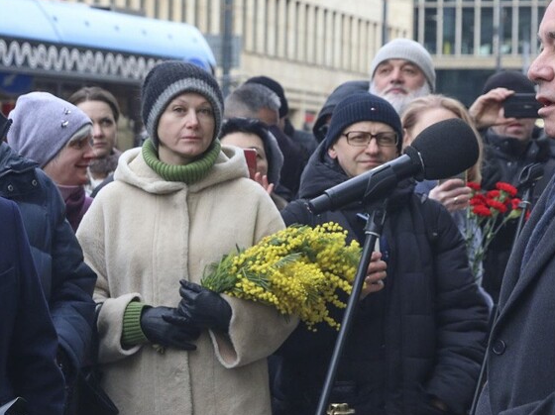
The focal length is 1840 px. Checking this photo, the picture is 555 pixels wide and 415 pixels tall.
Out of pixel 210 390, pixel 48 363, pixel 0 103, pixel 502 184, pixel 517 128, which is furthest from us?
pixel 0 103

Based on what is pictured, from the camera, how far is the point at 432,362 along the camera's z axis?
6.51 metres

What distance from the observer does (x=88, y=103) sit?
367 inches

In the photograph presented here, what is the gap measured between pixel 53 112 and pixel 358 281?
76.4 inches

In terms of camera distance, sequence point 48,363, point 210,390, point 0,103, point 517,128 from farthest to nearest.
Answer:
point 0,103
point 517,128
point 210,390
point 48,363

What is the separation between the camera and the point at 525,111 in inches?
326

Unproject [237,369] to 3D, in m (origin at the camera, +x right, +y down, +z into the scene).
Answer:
(-0.14, 0.55, 6.18)

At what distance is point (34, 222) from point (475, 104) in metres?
3.73

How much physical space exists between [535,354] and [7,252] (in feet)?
5.90

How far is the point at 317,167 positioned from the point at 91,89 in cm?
299

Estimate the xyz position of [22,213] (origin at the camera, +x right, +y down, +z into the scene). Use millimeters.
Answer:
(-809, 19, 5814)

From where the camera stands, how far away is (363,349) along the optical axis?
6412 mm

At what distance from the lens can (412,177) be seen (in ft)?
18.4

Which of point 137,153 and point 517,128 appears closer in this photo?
point 137,153

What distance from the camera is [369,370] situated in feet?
20.9

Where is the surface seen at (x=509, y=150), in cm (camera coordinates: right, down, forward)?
(114, -28, 898)

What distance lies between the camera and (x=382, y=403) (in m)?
6.37

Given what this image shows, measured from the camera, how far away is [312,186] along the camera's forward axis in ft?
22.2

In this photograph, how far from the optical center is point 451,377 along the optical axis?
6.40 m

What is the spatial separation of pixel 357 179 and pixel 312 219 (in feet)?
3.83

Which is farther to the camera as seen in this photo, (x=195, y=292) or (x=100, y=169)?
(x=100, y=169)

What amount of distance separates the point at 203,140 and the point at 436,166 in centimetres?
114

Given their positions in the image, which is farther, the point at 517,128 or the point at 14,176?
the point at 517,128
